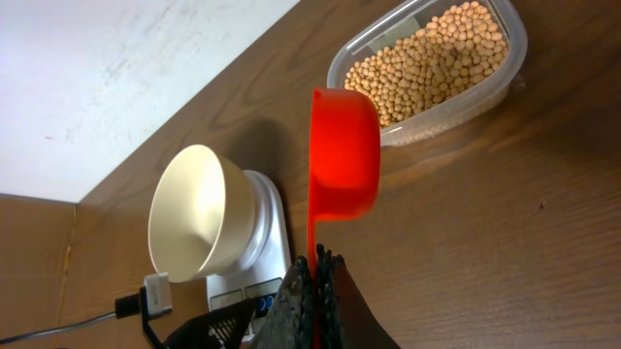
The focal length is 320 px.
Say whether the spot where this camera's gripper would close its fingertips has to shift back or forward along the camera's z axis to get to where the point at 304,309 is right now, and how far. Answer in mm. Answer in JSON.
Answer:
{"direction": "back", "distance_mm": 23}

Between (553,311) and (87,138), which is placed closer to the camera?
(553,311)

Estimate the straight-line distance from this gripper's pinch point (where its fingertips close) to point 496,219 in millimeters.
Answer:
228

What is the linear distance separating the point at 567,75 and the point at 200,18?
47.9cm

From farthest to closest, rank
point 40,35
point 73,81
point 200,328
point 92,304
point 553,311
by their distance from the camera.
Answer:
point 92,304 > point 73,81 > point 40,35 > point 200,328 > point 553,311

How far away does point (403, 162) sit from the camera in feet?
1.065

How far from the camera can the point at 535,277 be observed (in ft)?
0.772

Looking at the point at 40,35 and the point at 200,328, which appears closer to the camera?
the point at 200,328

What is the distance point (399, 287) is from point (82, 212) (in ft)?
3.264

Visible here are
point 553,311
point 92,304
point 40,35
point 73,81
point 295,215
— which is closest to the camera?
point 553,311

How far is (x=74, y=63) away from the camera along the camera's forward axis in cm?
52.6

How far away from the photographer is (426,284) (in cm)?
28.4

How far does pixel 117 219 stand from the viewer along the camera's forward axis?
75.7cm

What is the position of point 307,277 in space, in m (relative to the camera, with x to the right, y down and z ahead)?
(0.000, 0.029, 0.087)

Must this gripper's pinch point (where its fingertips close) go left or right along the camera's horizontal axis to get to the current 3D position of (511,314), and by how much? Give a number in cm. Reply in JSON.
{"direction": "right", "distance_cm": 15.7}

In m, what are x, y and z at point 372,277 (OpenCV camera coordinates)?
(0.065, 0.106, 0.317)

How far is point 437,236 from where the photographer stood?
11.29 inches

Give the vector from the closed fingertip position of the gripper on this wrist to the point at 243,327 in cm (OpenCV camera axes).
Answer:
(-7.3, 14.1, 26.2)

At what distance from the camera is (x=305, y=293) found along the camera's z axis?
0.078 meters

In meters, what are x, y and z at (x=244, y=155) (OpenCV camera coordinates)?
(-0.100, -0.027, 0.496)

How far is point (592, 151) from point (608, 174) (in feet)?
0.064

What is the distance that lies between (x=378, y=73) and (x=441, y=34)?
63mm

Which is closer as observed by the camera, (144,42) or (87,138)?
(144,42)

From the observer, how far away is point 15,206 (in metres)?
0.877

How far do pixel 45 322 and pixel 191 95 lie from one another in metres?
0.759

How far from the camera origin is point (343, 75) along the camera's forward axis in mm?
320

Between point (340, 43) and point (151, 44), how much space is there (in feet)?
1.048
